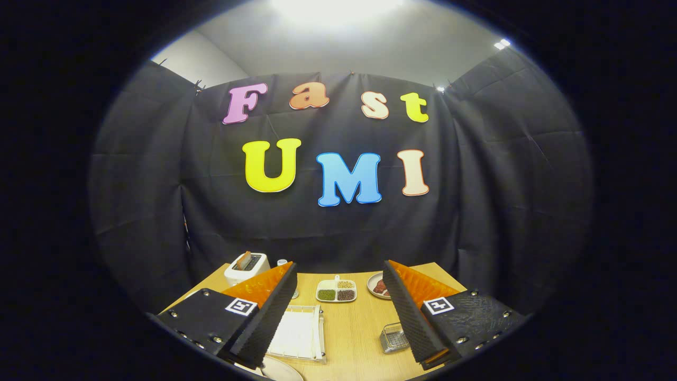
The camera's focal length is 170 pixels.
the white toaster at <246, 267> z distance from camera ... 50 centimetres
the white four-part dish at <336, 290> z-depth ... 58 centimetres
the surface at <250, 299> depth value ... 7 centimetres
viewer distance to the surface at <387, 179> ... 93 centimetres
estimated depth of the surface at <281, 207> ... 84 centimetres
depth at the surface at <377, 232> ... 91 centimetres
